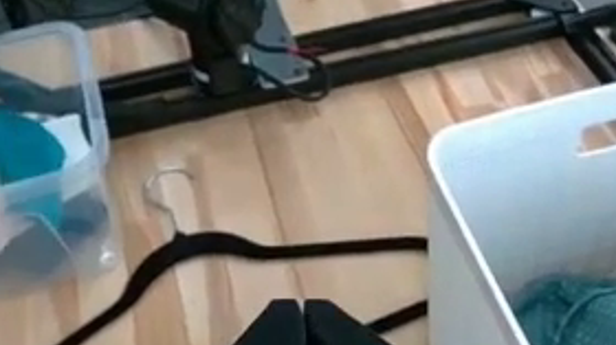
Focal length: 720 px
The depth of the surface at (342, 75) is 74.2 cm.
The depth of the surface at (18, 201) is 49.0 cm.
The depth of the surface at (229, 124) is 72.7 cm.
